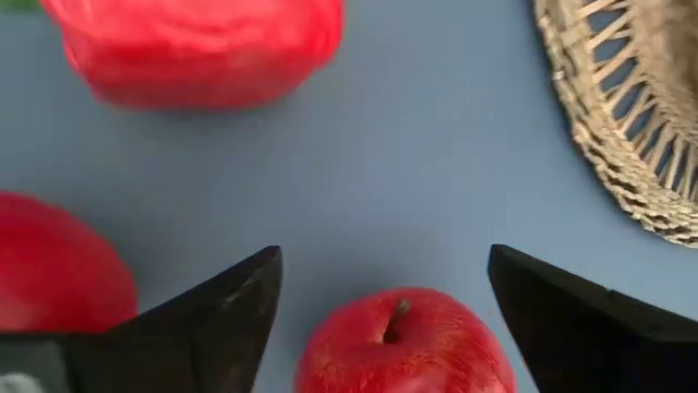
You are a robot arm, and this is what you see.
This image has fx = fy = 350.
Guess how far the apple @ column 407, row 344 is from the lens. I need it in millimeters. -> 117 mm.
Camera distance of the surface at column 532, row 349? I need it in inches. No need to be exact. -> 3 in.
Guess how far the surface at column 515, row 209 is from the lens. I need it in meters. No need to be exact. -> 0.19 m.
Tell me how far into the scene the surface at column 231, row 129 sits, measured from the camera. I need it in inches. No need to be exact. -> 5 in.
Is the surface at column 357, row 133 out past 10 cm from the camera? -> Yes.
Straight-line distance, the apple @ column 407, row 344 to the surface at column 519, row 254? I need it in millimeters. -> 48 mm.
